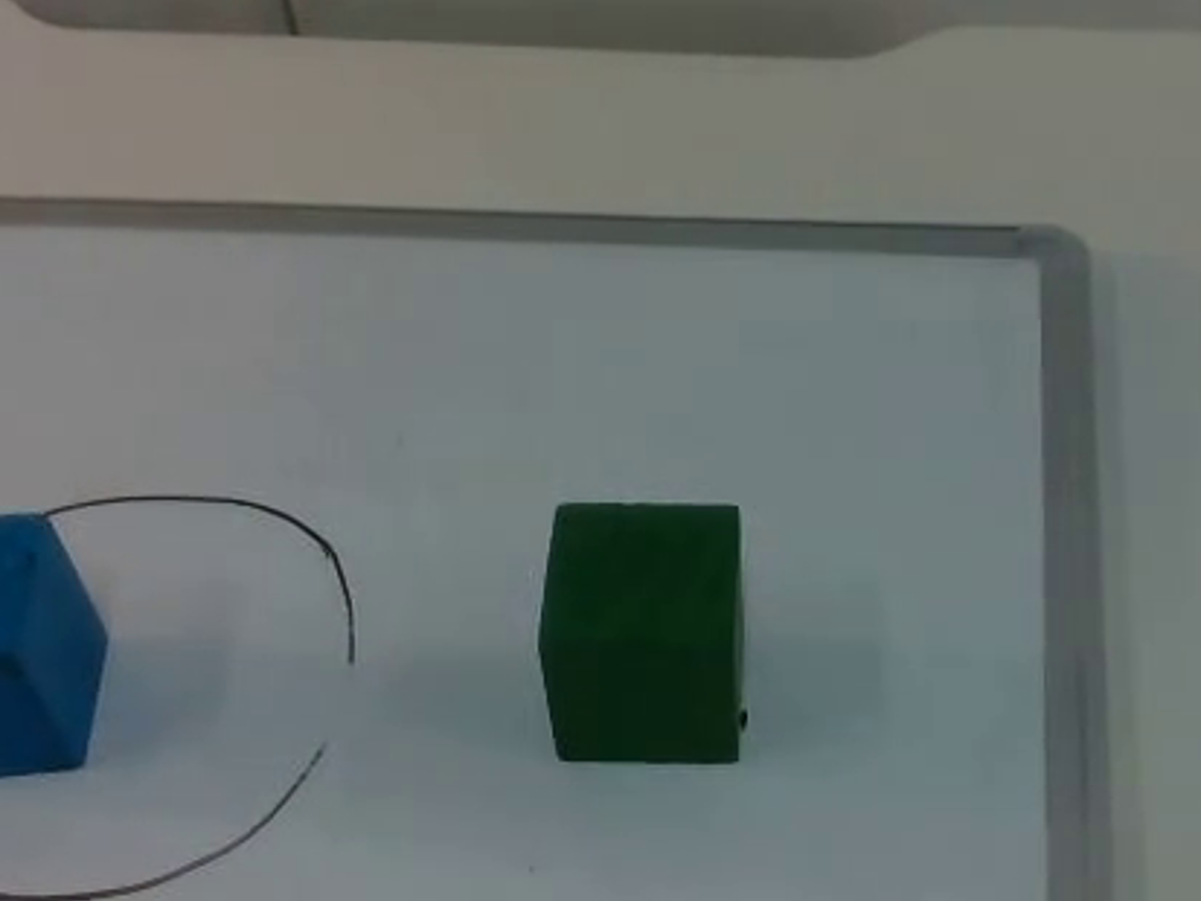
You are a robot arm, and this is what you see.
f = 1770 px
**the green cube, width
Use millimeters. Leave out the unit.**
50

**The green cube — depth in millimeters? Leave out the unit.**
438

